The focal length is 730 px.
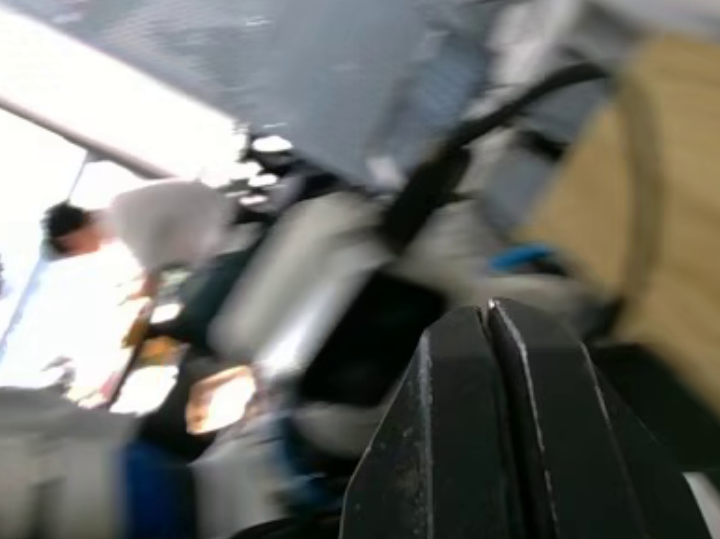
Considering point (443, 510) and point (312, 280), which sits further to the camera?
point (312, 280)

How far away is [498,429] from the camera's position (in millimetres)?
69

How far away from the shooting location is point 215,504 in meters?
0.381

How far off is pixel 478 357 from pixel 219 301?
0.113 m

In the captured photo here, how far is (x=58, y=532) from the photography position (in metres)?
0.337

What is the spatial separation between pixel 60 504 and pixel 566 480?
0.329 meters

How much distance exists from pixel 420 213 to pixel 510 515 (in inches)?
4.62

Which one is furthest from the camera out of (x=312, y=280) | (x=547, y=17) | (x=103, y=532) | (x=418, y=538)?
(x=547, y=17)

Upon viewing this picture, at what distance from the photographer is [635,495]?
62 mm

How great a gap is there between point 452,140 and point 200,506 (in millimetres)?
269

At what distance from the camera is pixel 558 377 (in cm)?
7.4

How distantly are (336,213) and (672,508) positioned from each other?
0.118m

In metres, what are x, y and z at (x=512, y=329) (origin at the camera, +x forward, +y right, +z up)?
(0.084, 0.018, -0.007)

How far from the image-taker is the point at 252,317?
0.171 m

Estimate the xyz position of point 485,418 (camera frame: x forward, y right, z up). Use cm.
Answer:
(7.0, 1.2, -1.4)

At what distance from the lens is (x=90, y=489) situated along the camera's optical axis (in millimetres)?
351

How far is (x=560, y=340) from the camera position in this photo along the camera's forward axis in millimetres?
80

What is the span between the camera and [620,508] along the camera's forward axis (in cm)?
6.1

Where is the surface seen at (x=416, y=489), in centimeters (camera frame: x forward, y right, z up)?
(6.4, 0.5, -1.9)

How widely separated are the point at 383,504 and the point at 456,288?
126 millimetres

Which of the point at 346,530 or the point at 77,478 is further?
the point at 77,478

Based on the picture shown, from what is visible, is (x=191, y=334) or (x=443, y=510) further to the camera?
(x=191, y=334)

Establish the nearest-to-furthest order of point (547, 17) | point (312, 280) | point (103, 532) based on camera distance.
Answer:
point (312, 280) < point (103, 532) < point (547, 17)
